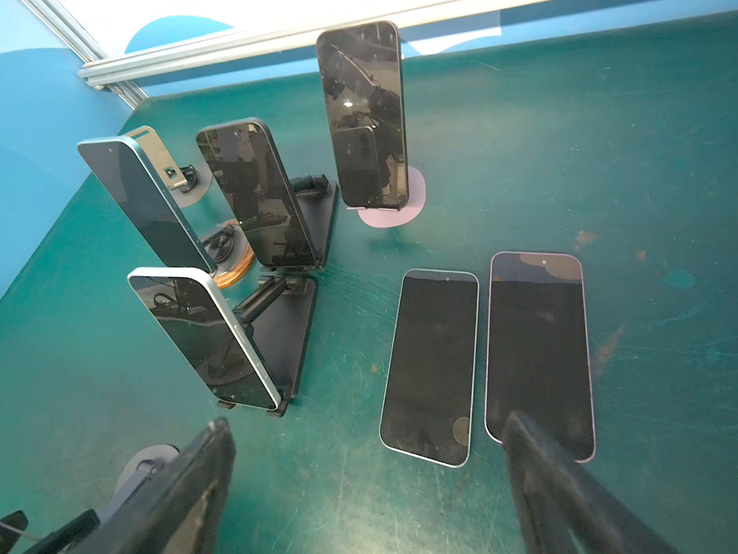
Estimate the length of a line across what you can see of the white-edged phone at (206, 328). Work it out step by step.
Physical size ≈ 14.7 cm
Endpoints: (159, 267), (269, 409)
Size in the image = √((269 - 159)² + (409 - 267)²) = 180 px
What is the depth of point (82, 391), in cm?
37.4
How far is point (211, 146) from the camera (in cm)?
26.9
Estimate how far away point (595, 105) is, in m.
0.339
